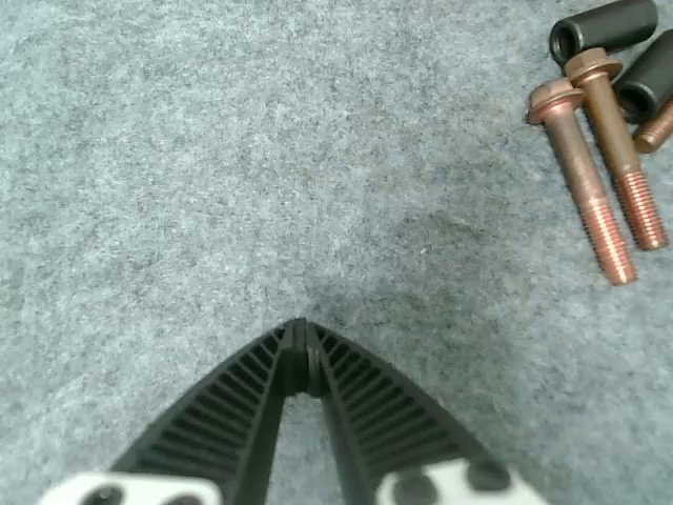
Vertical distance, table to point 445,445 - 7 centimetres.
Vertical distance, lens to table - 16 centimetres.
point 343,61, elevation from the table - 0 centimetres.
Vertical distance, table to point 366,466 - 7 centimetres.
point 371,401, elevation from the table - 6 centimetres.
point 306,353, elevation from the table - 4 centimetres.
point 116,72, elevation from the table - 0 centimetres.
